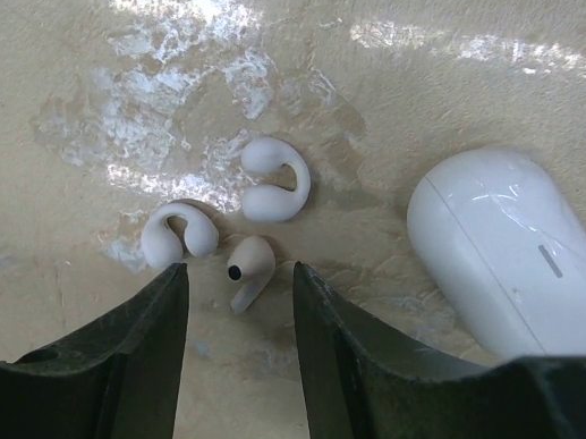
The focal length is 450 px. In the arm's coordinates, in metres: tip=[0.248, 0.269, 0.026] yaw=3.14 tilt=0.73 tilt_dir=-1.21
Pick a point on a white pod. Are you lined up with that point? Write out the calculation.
White pod: pixel (251, 264)
Spot straight below the gripper: (241, 271)
Gap right in the picture ≈ 0.003 m
Gap up in the picture ≈ 0.002 m
Picture right, in the arm's axes = (cos(yaw), sin(yaw)) = (cos(3.14), sin(3.14)) = (-1.000, 0.002)
Picture up, in the arm's axes = (-sin(yaw), cos(yaw)) = (-0.002, -1.000)
Move = gap right * picture right + gap up * picture up = 0.003 * (-1.000, 0.002) + 0.002 * (-0.002, -1.000) = (-0.003, -0.002) m
Target = tip + move = (0.248, 0.269) + (-0.003, -0.002) = (0.245, 0.267) m
Length of the move = sqrt((-0.003)^2 + (-0.002)^2) = 0.004 m
Lined up (within 0.02 m)? 0.004 < 0.02, so yes
